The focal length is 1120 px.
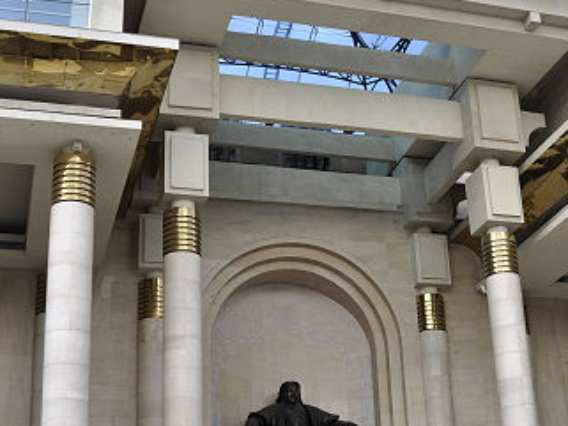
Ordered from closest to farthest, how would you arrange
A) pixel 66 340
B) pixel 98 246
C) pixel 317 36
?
pixel 66 340
pixel 98 246
pixel 317 36

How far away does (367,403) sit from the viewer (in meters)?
22.5

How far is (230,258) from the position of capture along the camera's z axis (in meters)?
21.7

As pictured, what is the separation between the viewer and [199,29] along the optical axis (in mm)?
18941

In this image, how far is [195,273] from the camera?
1821 cm

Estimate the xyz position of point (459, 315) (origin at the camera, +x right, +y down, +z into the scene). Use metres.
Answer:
(3.57, 2.09, 22.62)

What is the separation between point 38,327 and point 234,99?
543 cm

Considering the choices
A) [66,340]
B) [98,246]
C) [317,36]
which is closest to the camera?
[66,340]

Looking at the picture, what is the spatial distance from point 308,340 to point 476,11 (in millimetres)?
7576

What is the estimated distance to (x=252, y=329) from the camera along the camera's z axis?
2252 cm

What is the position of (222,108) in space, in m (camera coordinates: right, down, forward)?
(-1.05, -1.78, 19.31)

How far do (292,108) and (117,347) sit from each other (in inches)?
209

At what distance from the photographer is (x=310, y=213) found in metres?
22.7

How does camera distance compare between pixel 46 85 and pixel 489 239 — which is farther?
pixel 489 239

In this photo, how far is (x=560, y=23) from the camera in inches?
768

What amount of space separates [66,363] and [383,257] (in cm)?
884

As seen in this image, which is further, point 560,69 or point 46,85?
point 560,69

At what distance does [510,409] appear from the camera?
18641mm

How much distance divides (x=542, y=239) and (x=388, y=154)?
3.95m

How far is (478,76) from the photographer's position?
20.5 meters

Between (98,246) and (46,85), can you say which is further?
(98,246)

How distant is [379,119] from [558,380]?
7359 mm

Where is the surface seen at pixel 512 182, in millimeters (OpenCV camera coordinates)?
(4155, -550, 20205)
